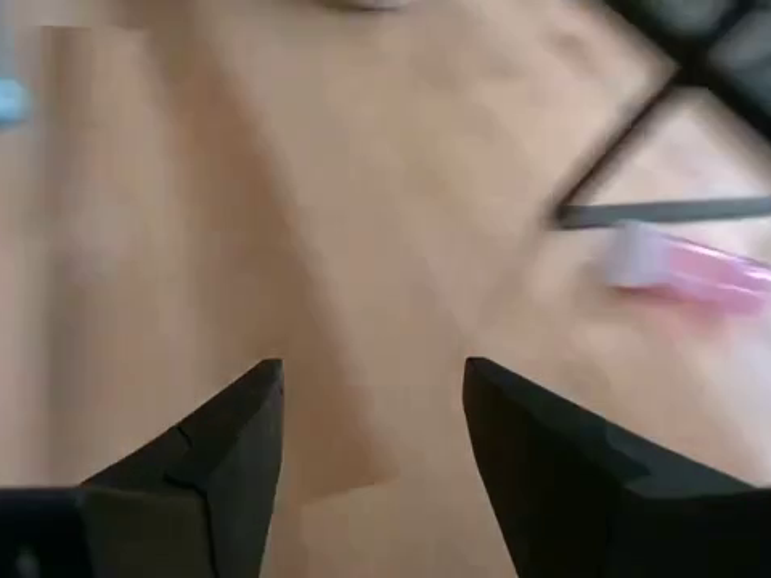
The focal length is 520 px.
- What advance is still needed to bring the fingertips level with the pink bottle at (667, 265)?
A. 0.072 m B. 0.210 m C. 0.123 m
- C. 0.123 m
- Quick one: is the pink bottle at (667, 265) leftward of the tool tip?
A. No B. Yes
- A. No
